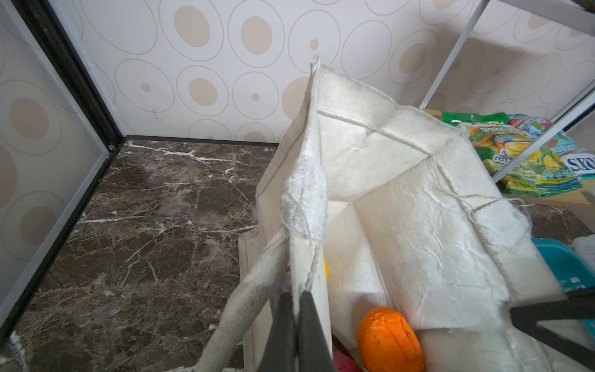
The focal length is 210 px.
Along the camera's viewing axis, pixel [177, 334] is 270mm out.
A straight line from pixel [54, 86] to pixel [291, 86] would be 431mm long.
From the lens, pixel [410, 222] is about 249mm away.
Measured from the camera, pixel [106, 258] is 311mm away.
